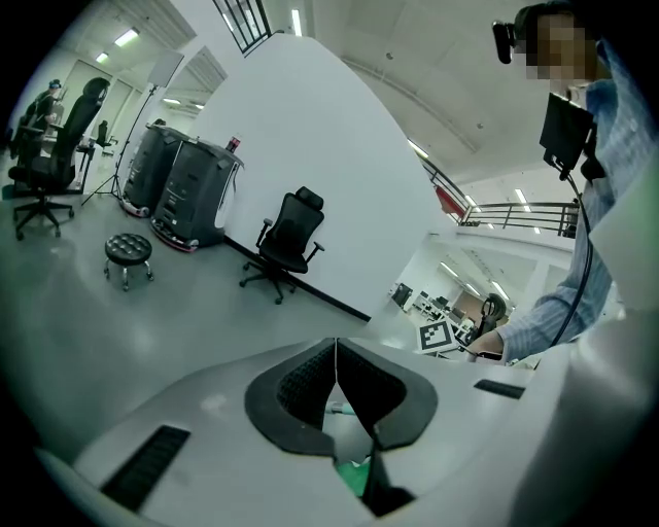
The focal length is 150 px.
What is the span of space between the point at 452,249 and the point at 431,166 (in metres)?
3.150

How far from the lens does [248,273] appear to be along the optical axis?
165.8 centimetres

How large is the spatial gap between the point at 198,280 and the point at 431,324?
1.558 m

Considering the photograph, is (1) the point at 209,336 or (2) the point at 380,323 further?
(2) the point at 380,323

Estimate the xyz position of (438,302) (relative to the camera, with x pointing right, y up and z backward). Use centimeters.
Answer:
(511.4, -190.2, -655.6)

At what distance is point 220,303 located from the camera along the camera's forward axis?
1055 millimetres

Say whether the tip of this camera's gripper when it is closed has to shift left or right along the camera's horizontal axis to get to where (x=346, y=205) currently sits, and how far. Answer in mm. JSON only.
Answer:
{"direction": "right", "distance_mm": 170}

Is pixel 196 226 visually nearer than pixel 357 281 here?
Yes

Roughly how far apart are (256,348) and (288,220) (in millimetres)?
1334

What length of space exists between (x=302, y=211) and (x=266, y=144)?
986 millimetres

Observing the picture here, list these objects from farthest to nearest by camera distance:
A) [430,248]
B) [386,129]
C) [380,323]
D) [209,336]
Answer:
[430,248]
[380,323]
[386,129]
[209,336]

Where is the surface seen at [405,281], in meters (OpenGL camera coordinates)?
(2.563, -0.658, -5.150)

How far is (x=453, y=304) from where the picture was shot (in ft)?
22.121

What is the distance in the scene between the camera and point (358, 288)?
215.5 cm

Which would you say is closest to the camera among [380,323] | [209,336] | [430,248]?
[209,336]

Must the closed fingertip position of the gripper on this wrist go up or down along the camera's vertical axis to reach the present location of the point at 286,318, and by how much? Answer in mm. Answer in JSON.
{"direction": "down", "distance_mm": 471}

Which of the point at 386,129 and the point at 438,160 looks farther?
the point at 438,160

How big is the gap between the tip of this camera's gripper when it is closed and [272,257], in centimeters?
134.5

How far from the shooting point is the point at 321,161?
1.681 m

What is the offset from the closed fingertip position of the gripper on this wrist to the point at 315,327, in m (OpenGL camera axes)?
(-0.176, -0.608, -1.394)

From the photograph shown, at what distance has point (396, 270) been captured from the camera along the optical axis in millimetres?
2132

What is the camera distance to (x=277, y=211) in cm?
180.5

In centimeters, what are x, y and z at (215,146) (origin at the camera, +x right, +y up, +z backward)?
(-108.0, 108.2, -104.0)

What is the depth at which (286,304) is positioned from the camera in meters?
1.585

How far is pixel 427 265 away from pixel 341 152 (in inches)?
195.20

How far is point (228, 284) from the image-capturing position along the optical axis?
1.288m

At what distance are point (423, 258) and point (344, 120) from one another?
488.1 cm
